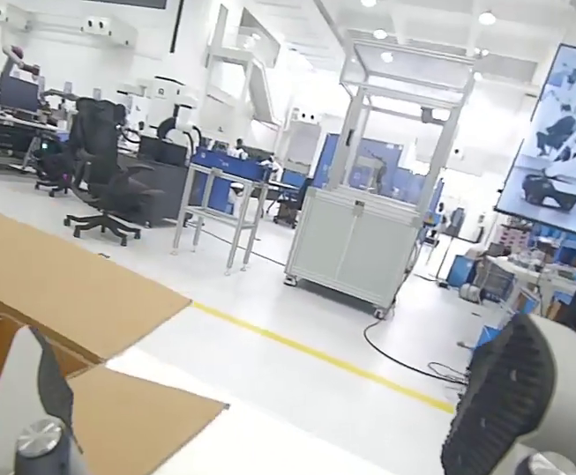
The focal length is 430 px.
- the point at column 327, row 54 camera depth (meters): 6.8
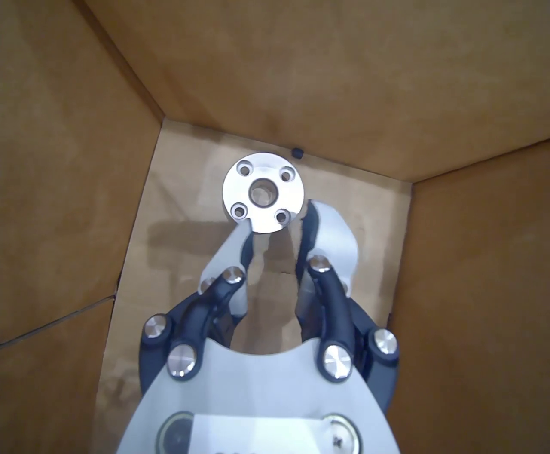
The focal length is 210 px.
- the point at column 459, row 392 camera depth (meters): 0.1
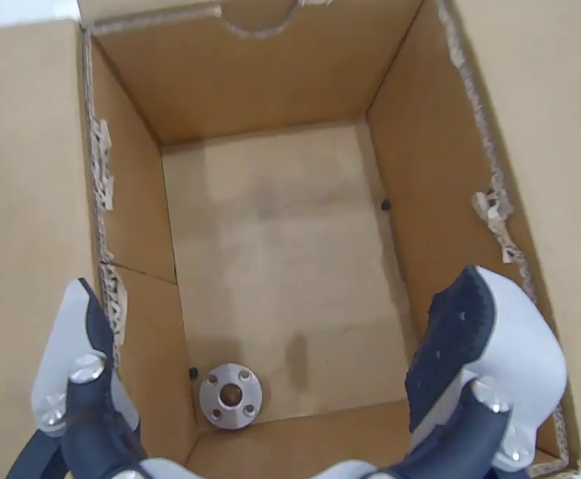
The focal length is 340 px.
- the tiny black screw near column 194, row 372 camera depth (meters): 0.3
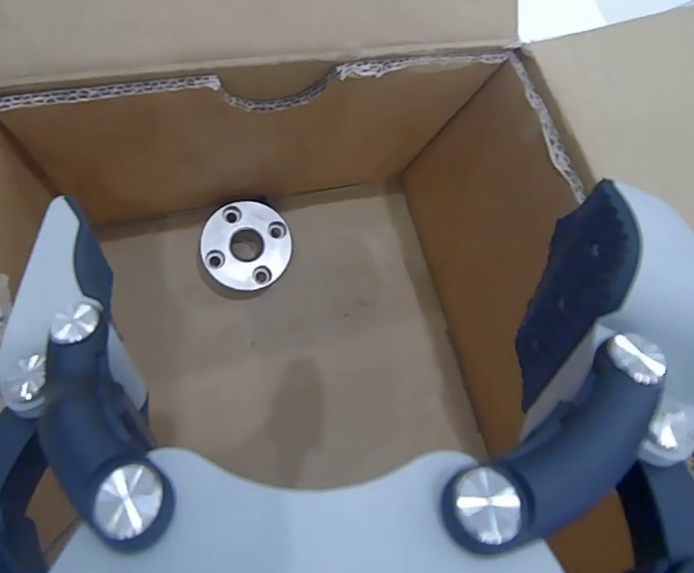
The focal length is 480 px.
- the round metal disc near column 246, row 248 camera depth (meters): 0.3
